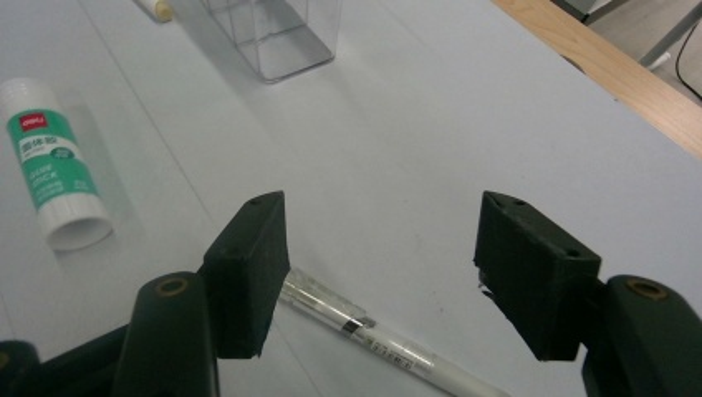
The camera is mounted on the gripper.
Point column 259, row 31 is four centimetres above the work surface.
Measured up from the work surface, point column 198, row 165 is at zero centimetres.
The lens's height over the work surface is eighteen centimetres.
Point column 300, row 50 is two centimetres above the work surface.
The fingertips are eight centimetres off the work surface.
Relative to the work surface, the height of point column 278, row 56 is two centimetres.
